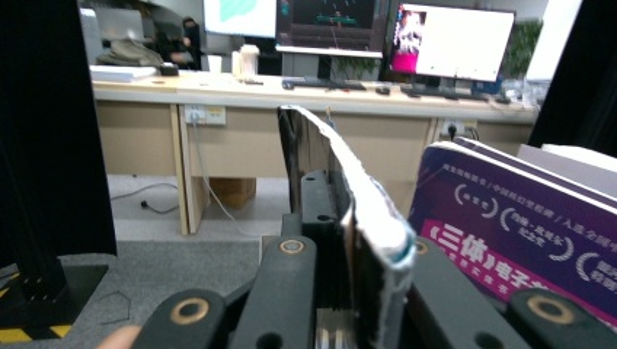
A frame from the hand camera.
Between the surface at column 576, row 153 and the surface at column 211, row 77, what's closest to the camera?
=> the surface at column 576, row 153
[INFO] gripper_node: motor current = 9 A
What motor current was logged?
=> The logged motor current was 9 A.
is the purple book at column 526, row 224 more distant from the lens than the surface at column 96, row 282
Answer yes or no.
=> no
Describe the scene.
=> A black gripper is in the foreground with a thin, pale-edged object between its jaws, and a purple book with white and pink print is at the right. Behind them, a long desk holds several monitors and keyboards, with cables hanging below it. The floor is grey and it looks like an office or lab.
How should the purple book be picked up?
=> Grip it firmly across its covers near the spine so it stays closed, and avoid bending the corners.
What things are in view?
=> In view are a black gripper holding a thin object, a purple book, computer monitors, keyboards, a long desk, cables and a cardboard box.
